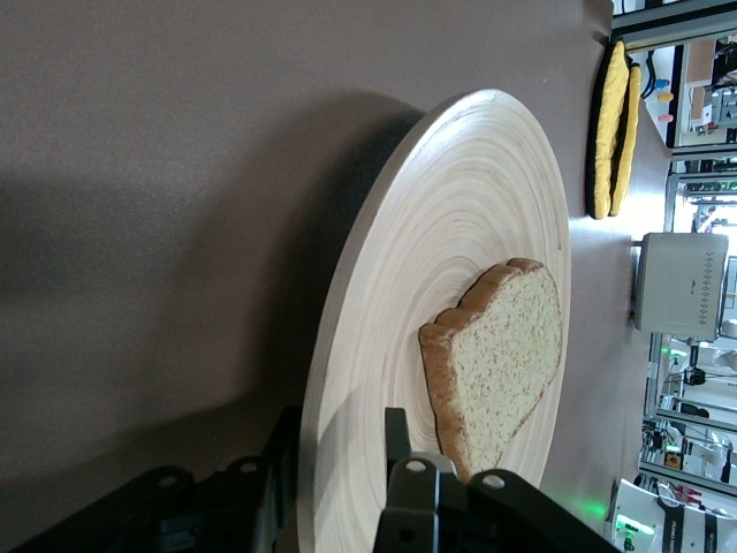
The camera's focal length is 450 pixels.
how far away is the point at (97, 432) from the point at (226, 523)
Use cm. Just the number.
6.2
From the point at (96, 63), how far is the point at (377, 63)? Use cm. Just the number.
13.1
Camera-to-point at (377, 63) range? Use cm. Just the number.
21.4
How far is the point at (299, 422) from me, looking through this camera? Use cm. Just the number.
15.0
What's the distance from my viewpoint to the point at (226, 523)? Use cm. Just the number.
8.8
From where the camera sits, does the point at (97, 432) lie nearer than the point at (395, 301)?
yes
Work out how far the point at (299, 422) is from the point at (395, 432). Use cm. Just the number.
3.3
